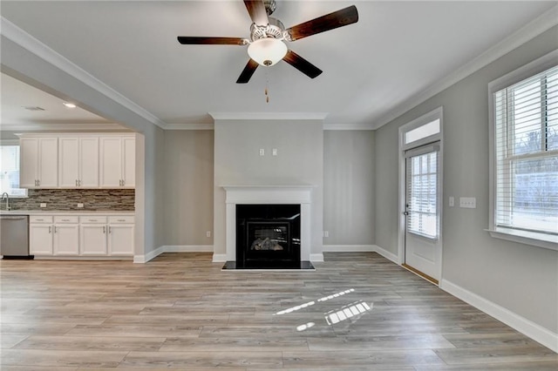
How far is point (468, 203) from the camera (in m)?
2.936
